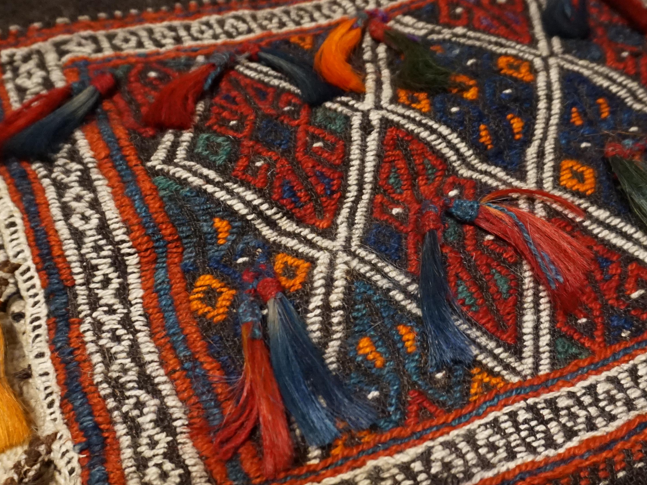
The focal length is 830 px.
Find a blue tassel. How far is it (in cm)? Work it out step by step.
Pixel: (305, 370)
Opposite edges: (252, 271), (339, 433)
Size in pixels = sqrt((339 - 252)**2 + (433 - 271)**2) = 184 px
Physical size ~ 7.0 cm
Depth = focal length * physical size / size in pixels = 830 * 7.0 / 184 = 31.6 cm
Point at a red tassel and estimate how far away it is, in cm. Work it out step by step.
Pixel: (258, 404)
Opposite edges: (248, 295), (268, 477)
Size in pixels = sqrt((268 - 248)**2 + (477 - 295)**2) = 183 px
Physical size ~ 6.8 cm
Depth = focal length * physical size / size in pixels = 830 * 6.8 / 183 = 30.8 cm
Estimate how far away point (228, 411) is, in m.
0.309
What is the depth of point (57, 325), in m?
0.323
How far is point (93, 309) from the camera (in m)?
0.328
